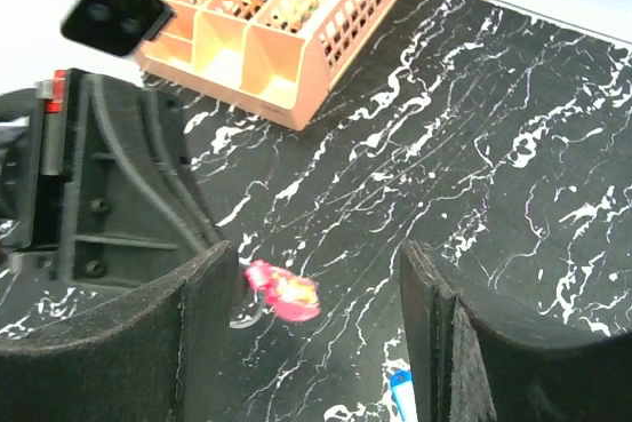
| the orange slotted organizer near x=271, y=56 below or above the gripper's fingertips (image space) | above |
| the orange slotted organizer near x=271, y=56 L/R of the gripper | left |
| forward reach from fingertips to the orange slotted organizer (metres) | 0.400 |
